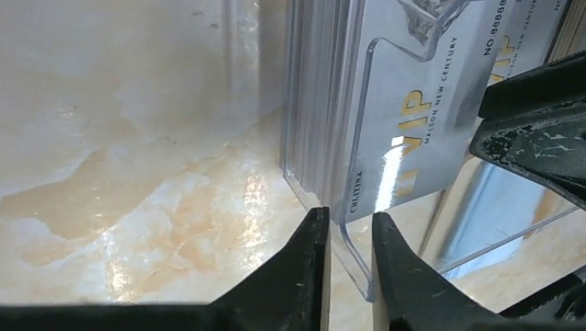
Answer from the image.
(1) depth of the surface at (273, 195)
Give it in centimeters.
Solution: 18.6 centimeters.
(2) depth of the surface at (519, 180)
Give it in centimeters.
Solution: 25.0 centimeters.
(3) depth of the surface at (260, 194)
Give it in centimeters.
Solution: 18.2 centimeters.
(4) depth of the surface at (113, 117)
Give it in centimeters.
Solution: 13.8 centimeters.
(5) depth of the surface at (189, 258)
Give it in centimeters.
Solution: 18.5 centimeters.
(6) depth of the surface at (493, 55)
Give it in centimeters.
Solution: 14.5 centimeters.
